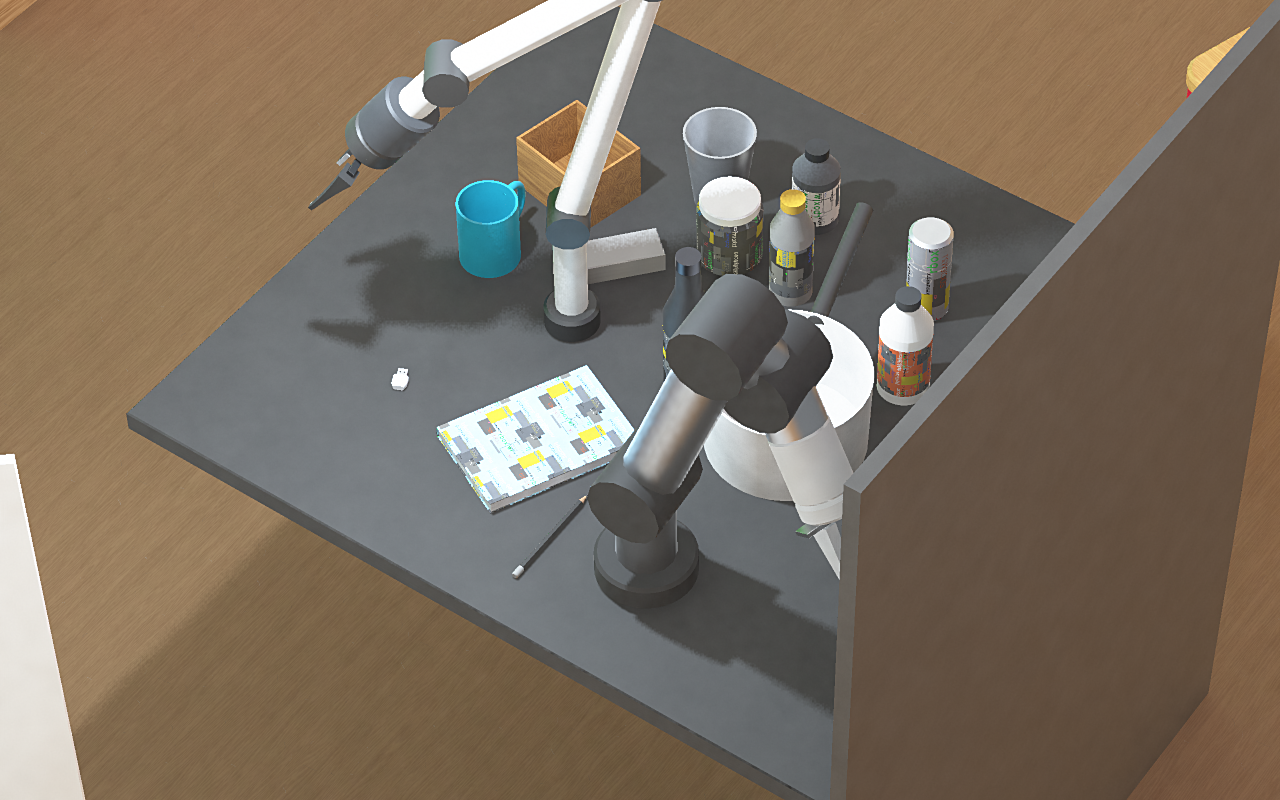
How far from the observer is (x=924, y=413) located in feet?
12.19

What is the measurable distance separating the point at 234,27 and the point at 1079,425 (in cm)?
231.3

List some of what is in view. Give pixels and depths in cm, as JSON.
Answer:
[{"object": "bottle", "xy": [905, 349], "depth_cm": 439.4}, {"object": "book", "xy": [536, 438], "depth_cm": 441.7}]

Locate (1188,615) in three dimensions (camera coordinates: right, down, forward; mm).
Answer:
(708, 278, 4867)

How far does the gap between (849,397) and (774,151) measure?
435 mm

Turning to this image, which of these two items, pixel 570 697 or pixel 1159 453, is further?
pixel 570 697

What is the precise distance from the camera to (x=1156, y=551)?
4609 millimetres

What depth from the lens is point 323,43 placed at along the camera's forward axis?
6.02 metres

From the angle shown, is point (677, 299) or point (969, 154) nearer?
point (677, 299)

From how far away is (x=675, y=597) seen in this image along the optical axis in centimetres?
426.2

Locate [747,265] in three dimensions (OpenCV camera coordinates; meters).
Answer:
(0.131, -0.164, 4.598)

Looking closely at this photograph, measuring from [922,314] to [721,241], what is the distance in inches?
11.92

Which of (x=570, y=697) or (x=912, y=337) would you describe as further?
(x=570, y=697)

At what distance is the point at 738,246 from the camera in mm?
4566

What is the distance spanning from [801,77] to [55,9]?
1.21 metres

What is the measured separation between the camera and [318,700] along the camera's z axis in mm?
5141

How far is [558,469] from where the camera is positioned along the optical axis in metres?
4.38

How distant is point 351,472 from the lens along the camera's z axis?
440.7cm
